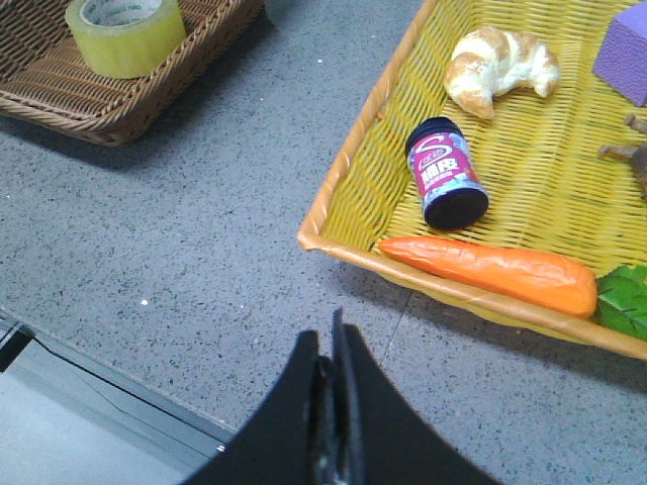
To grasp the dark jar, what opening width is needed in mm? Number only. 42
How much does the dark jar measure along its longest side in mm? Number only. 87
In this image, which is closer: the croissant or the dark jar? dark jar
